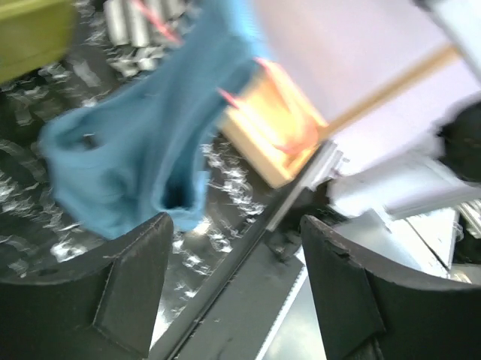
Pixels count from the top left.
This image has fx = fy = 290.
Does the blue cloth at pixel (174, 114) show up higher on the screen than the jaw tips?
yes

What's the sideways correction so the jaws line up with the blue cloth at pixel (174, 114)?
5.2 centimetres left

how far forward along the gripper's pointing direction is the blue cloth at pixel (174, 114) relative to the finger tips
11.0 centimetres

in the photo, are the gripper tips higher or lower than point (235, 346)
higher

